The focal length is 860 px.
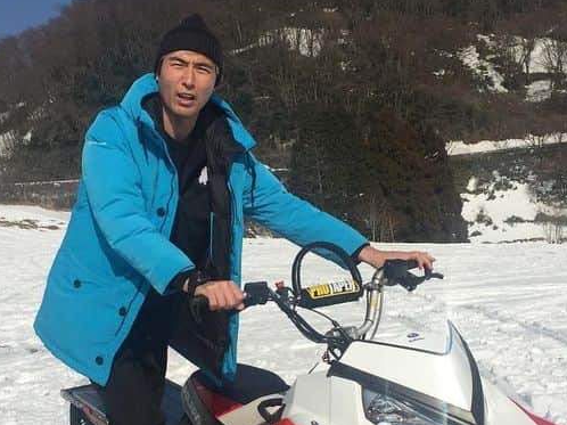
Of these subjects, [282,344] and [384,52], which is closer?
[282,344]

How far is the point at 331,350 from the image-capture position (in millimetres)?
2602

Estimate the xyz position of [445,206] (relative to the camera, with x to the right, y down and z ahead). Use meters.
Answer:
(7.15, -0.23, 38.13)

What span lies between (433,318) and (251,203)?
0.99m

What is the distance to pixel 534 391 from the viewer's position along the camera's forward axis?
6074 mm

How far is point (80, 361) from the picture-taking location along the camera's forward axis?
275cm

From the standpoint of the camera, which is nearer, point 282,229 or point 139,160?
point 139,160

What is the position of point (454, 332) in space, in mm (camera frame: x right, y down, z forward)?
(494, 346, 2470)

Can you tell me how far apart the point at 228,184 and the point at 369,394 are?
39.2 inches

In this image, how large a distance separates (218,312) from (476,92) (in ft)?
236

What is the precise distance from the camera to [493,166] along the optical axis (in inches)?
1962

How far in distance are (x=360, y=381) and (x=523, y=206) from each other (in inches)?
1747

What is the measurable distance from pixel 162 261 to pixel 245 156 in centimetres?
69

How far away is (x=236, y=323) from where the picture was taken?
321 cm

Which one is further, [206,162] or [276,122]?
[276,122]

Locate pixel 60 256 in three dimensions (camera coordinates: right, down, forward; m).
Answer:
(-0.75, 0.15, 2.90)

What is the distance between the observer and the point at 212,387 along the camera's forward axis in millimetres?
3168

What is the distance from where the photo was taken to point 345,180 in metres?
38.1

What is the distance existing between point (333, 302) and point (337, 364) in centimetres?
22

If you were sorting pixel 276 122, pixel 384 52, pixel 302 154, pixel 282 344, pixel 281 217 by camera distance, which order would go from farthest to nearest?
pixel 384 52 > pixel 276 122 > pixel 302 154 > pixel 282 344 > pixel 281 217

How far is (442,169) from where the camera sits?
39153 mm

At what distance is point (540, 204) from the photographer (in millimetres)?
44718

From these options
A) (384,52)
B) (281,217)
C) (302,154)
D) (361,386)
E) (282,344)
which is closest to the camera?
(361,386)
